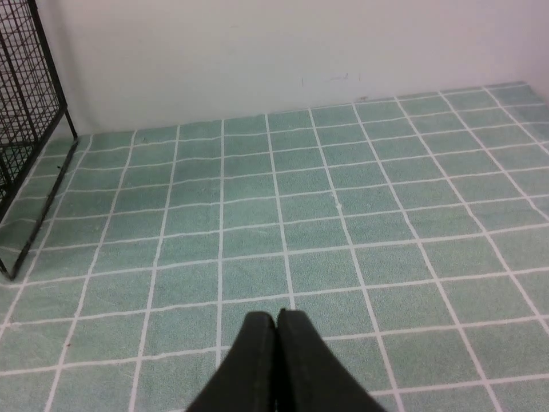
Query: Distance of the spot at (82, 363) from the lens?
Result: 12.5 inches
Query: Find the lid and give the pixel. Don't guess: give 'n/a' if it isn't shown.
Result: n/a
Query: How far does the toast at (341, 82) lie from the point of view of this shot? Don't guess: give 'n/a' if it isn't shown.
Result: n/a
